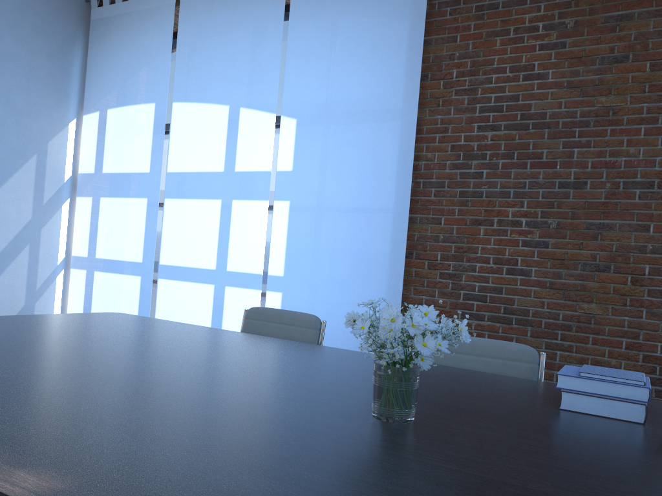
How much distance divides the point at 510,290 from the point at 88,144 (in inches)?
178

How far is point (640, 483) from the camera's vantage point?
3.64ft

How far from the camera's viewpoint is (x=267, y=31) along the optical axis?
4872 mm

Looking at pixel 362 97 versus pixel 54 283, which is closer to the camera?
pixel 362 97

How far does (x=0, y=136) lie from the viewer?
5.39 meters

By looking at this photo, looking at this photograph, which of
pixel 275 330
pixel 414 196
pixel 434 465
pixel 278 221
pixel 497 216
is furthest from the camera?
pixel 278 221

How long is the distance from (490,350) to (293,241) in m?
2.50

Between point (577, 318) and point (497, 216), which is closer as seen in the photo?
point (577, 318)

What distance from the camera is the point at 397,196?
4.23 metres

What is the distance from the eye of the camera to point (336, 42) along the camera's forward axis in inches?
179

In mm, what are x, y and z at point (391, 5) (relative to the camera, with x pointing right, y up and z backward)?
(455, 1999, -4310)

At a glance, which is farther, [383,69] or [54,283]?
[54,283]

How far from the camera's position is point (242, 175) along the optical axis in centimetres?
495

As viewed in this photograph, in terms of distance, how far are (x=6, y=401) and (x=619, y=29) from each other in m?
3.89

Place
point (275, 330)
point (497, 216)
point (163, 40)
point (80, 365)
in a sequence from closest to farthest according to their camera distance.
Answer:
1. point (80, 365)
2. point (275, 330)
3. point (497, 216)
4. point (163, 40)

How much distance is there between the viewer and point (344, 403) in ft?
5.12

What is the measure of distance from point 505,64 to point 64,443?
378cm

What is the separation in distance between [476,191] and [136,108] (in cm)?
350

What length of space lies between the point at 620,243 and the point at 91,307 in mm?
4859

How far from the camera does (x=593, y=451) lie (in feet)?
4.27

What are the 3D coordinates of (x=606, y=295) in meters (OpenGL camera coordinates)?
(1.73, -0.15, -3.59)

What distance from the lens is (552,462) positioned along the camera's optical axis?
119cm

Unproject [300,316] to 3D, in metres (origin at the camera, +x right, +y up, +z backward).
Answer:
(-0.16, -0.24, -3.03)
